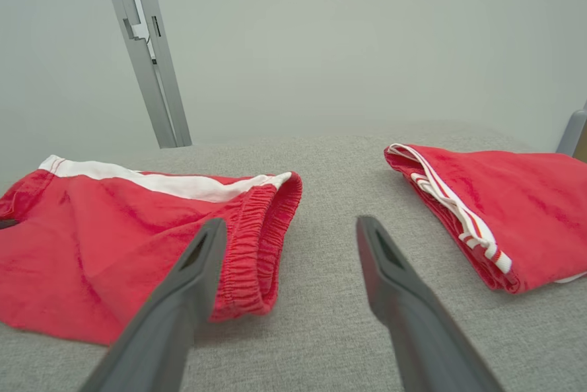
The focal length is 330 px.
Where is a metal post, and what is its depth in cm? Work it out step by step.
Position in the image: (146, 55)
Edges: (130, 58), (168, 48)
Size in the image = √((168 − 130)² + (58 − 48)²) = 39 px
True size ≈ 7.9 cm
Distance = focal length × true size ÷ size in the image = 330 × 7.9 ÷ 39 = 66.8 cm
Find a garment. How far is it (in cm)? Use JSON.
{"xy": [107, 240], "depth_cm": 22.9}
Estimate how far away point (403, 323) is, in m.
0.07
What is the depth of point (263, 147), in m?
0.41
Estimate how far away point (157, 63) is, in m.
0.65
